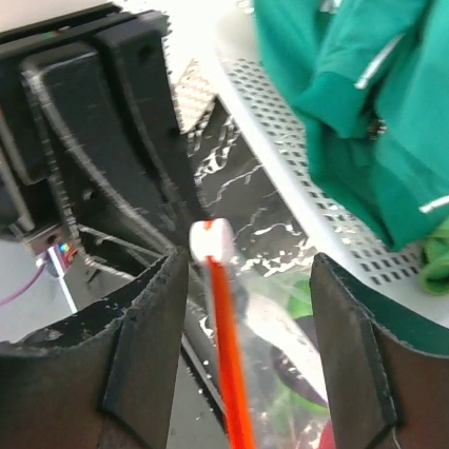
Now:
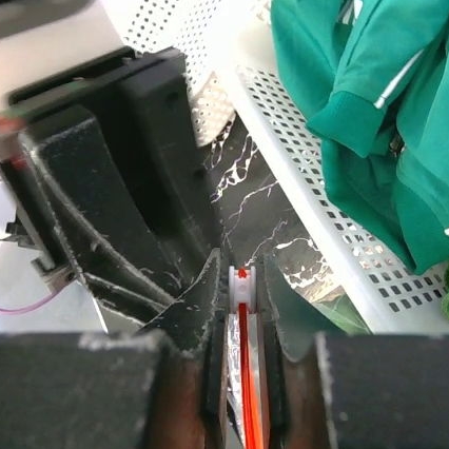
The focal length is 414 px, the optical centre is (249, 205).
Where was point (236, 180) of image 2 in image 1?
[214, 168]
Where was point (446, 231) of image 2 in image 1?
[422, 208]
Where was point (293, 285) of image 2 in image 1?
[273, 269]
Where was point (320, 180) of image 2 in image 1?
[302, 162]
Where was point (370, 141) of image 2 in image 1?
[352, 121]
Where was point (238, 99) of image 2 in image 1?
[219, 83]
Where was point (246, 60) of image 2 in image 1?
[227, 47]
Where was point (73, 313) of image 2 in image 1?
[44, 308]
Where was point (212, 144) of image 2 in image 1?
[189, 133]
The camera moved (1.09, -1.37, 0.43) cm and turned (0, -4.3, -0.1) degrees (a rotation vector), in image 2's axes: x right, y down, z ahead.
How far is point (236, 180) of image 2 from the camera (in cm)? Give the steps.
Same point in image 1: (214, 168)
Lens distortion: small
Without the rotation = (214, 168) rotated by (0, 4.3, 0.1) degrees = (245, 168)
Parallax in y = 168 - 180 = -12 px
Pixels from centre = 168 - 205 = -37 px
Depth = (focal length · move down - pixels from centre · move ahead) / parallax = (414 · (-1.37) - (-37) · 0.43) / (-12) = (-567.18 - (-15.91)) / (-12) = -551.27 / (-12) = 45.9 cm
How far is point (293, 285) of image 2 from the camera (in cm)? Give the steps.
Same point in image 1: (273, 269)
Lens distortion: small
Without the rotation = (273, 269) rotated by (0, 4.3, 0.1) degrees = (304, 270)
Parallax in y = 270 - 285 = -15 px
Pixels from centre = 270 - 205 = 65 px
Depth = (focal length · move down - pixels from centre · move ahead) / parallax = (414 · (-1.37) - 65 · 0.43) / (-15) = (-567.18 - 27.95) / (-15) = -595.13 / (-15) = 39.7 cm
